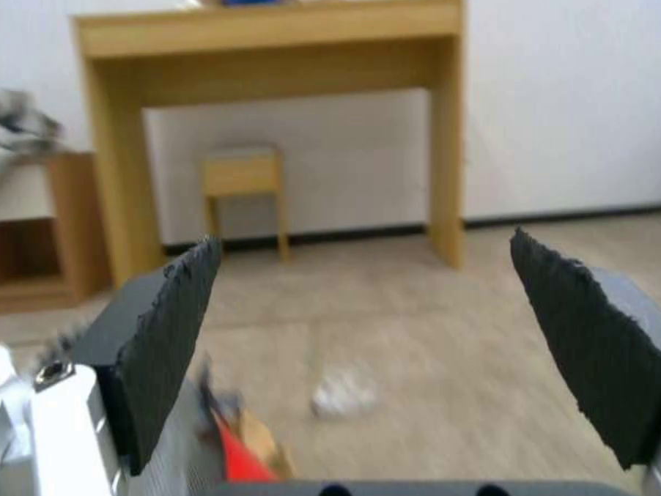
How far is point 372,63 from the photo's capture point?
167.0 cm

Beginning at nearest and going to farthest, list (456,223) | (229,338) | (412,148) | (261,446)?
(261,446) < (229,338) < (456,223) < (412,148)

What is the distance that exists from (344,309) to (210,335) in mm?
436

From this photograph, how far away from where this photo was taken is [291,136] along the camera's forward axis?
5.990ft

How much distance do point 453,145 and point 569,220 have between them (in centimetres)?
102.4

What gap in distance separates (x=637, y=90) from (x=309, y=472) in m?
2.194

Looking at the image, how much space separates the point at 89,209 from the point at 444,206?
146.2 centimetres

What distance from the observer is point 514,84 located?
179.5 cm

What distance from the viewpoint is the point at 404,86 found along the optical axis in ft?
5.639

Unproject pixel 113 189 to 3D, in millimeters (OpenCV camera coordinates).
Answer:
(-813, -166, 1359)

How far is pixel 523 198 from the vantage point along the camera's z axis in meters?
1.911

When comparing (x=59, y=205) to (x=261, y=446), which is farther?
(x=59, y=205)

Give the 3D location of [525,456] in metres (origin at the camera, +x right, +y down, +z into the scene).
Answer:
(0.364, 0.292, 0.662)

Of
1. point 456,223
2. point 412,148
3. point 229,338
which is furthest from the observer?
point 412,148

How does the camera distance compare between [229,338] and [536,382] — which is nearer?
[536,382]

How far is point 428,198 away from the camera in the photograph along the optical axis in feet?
5.709

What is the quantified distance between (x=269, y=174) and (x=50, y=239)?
2.996ft

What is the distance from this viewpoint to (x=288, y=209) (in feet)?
6.211

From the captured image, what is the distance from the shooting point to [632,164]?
1.888 metres

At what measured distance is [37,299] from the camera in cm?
138.9

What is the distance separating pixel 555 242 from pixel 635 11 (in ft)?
3.134

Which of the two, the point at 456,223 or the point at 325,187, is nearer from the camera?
the point at 456,223

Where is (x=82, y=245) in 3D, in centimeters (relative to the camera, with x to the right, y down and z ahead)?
(-96.0, -0.7, 140.8)
